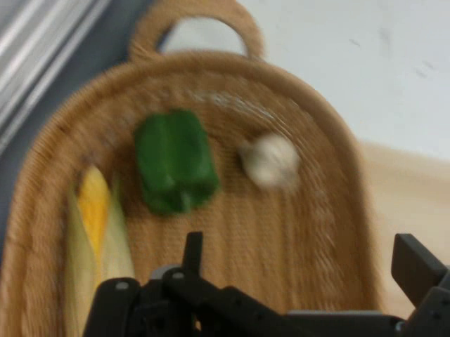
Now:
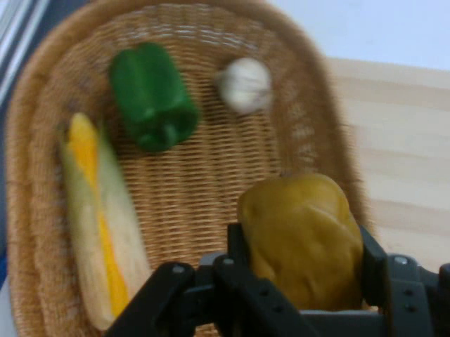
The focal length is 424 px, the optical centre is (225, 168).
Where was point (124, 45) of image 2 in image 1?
[156, 105]
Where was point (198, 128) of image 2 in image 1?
[216, 198]
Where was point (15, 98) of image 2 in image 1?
[33, 146]
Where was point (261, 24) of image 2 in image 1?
[295, 104]
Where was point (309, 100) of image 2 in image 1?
[336, 189]
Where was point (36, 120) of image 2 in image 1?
[51, 170]
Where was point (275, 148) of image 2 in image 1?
[292, 231]
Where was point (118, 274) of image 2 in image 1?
out of view
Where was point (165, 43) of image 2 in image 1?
[198, 108]
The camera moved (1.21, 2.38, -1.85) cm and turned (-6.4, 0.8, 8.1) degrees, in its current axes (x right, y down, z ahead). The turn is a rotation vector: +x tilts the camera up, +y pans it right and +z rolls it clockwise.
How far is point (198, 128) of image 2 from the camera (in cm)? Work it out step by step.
Same point in image 1: (216, 198)
Lens distortion: small
With the camera's turn undone = (216, 198) rotated by (6.4, -0.8, -8.1) degrees = (211, 152)
Parallax in y = 152 - 128 = 24 px
Pixels from centre = 152 - 168 = -16 px
Depth = (focal length · move down - pixels from centre · move ahead) / parallax = (424 · 2.38 - (-16) · (-1.85)) / 24 = (1009.12 - 29.6) / 24 = 979.52 / 24 = 40.8 cm
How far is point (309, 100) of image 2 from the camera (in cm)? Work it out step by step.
Same point in image 1: (336, 189)
Lens distortion: small
With the camera's turn undone = (336, 189) rotated by (6.4, -0.8, -8.1) degrees = (329, 126)
Parallax in y = 126 - 100 = 26 px
Pixels from centre = 126 - 168 = -42 px
Depth = (focal length · move down - pixels from centre · move ahead) / parallax = (424 · 2.38 - (-42) · (-1.85)) / 26 = (1009.12 - 77.7) / 26 = 931.42 / 26 = 35.8 cm
